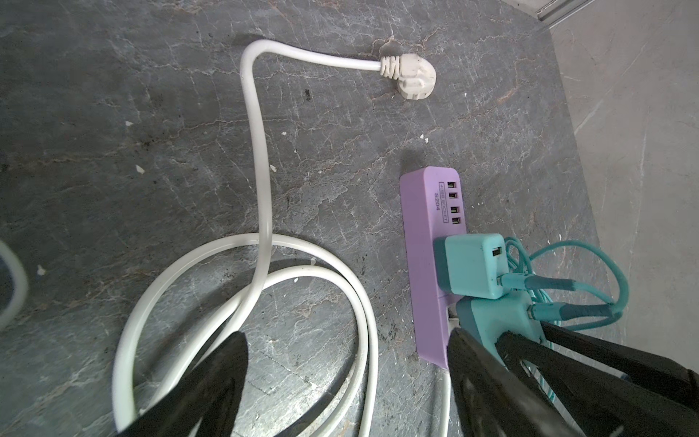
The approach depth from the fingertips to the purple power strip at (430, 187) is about 13 cm.
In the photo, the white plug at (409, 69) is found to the right of the gripper.
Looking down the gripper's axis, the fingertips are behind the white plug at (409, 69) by 18 cm.
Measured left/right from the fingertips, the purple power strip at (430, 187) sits 7 cm to the right.
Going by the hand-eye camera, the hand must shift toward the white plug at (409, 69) up.
